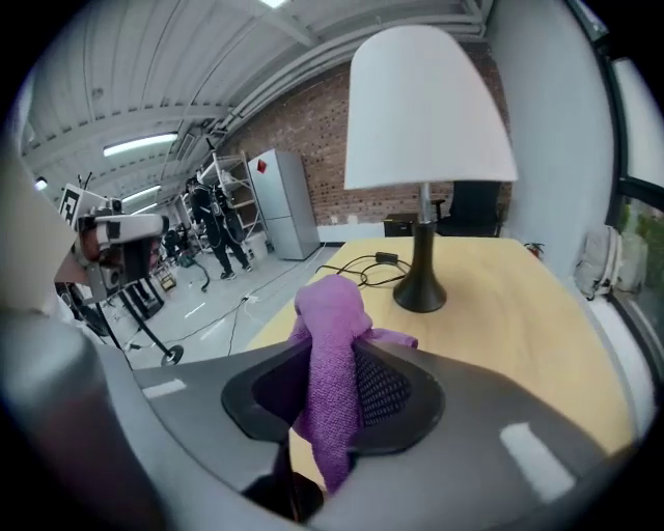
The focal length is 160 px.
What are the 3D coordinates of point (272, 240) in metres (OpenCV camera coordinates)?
(-0.927, -0.318, 2.270)

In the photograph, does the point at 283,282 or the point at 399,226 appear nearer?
the point at 399,226

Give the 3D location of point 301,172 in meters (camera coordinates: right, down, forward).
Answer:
(-0.458, -1.259, 2.033)

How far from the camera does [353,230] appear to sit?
225.2 cm

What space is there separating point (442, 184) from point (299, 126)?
6.712ft

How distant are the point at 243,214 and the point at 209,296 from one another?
6.726 ft

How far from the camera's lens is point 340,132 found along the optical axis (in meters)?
1.644

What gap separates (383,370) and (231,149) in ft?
13.312

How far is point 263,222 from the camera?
9.786 feet

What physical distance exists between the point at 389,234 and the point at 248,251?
8.288ft

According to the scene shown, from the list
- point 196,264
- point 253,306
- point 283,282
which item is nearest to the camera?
point 253,306

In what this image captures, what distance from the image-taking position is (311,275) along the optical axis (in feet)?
6.108

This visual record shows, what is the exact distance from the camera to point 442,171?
88 millimetres

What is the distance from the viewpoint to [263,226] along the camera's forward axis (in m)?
3.052

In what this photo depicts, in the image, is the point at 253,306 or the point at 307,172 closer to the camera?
the point at 253,306

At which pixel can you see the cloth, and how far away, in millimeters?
[330, 306], 107 millimeters

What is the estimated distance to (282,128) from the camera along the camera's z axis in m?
1.904

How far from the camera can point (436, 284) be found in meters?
0.236

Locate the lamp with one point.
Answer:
(425, 113)
